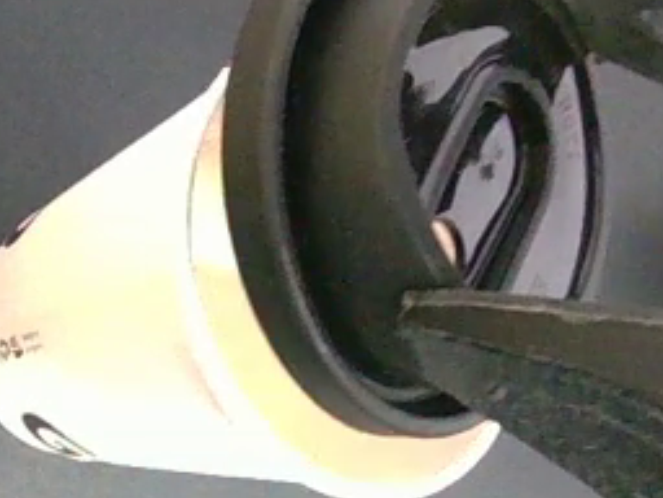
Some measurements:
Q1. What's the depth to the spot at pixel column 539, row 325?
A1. Around 126 millimetres.

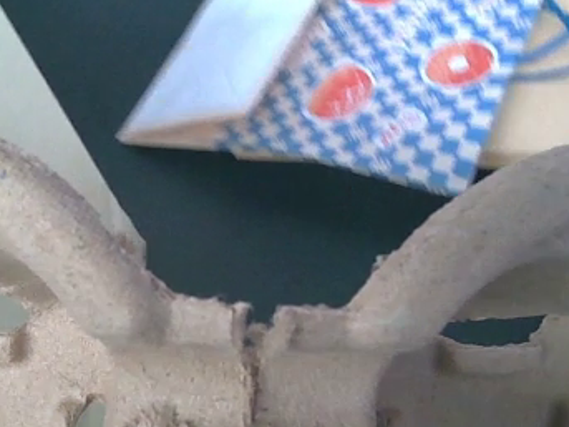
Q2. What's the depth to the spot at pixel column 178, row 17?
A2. Around 607 millimetres.

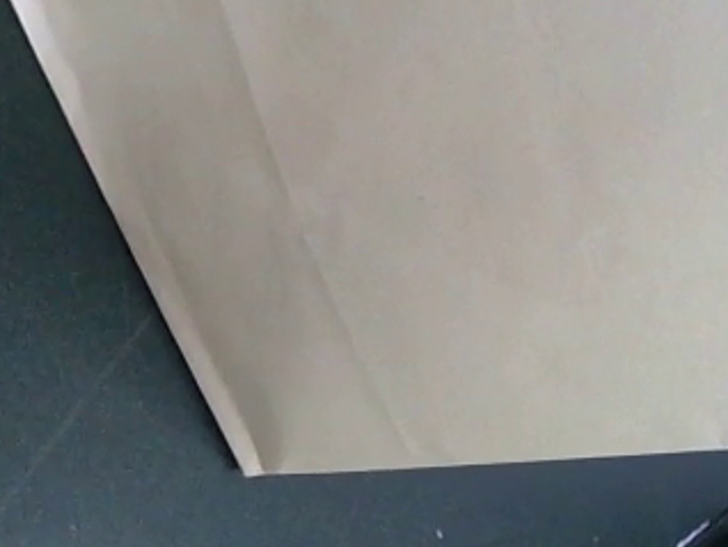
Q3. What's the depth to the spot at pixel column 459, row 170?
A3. Around 154 millimetres.

